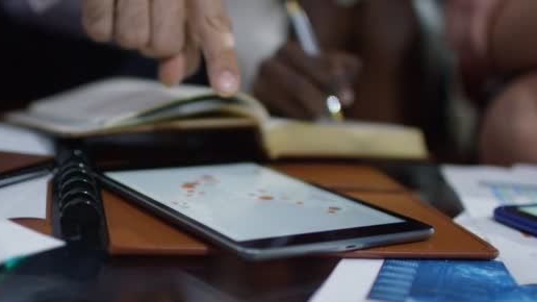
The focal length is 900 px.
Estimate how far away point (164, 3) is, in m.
0.596
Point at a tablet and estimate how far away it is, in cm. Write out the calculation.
Pixel: (261, 209)
Opposite edges: (102, 178), (424, 237)
Size in the image = √((424 − 102)² + (237 − 178)²) = 327 px
Actual size ≈ 16.7 cm
Distance from the camera = focal length × actual size ÷ size in the image = 900 × 16.7 ÷ 327 = 46.0 cm
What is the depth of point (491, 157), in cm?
75.8
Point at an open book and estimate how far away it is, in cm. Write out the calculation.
Pixel: (212, 112)
Opposite edges: (9, 112), (425, 147)
Size in the image = √((425 − 9)² + (147 − 112)²) = 417 px
Actual size ≈ 30.2 cm
Distance from the camera = focal length × actual size ÷ size in the image = 900 × 30.2 ÷ 417 = 65.2 cm
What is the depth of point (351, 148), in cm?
67.6
